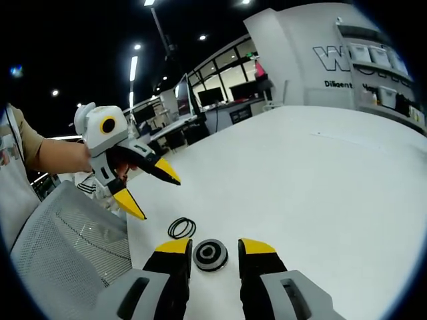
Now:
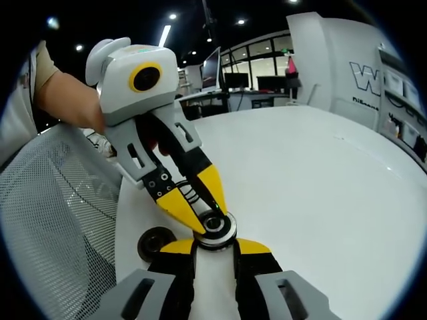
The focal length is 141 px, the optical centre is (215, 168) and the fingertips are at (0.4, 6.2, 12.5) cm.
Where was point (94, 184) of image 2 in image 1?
[99, 229]
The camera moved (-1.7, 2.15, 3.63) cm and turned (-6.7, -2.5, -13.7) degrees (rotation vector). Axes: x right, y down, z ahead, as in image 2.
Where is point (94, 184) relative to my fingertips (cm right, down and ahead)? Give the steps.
In image 1: (99, 229)
Lens distortion: too large to triangulate
Depth by eye: about 20.8 cm
Right of the camera: about -24.6 cm
Down from the camera: about 3.1 cm
From the fingertips = (right, down, depth) - fingertips = (-24.6, 3.1, 20.8) - (0.4, 6.2, 12.5) = (-25.0, -3.1, 8.3) cm
Would the fingertips close on that exact spot? no
